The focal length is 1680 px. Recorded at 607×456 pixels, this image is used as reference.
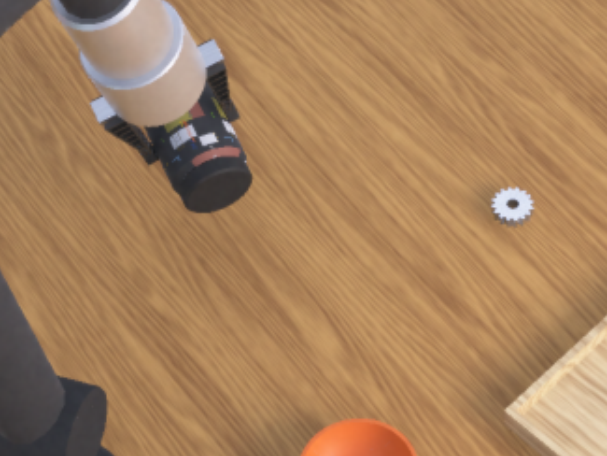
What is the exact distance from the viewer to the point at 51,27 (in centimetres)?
156.6

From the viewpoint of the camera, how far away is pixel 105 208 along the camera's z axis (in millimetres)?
1437

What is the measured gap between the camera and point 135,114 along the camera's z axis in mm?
1223

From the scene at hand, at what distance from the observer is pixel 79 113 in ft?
4.928

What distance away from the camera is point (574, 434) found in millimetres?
1274

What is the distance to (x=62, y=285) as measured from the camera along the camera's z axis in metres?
1.393
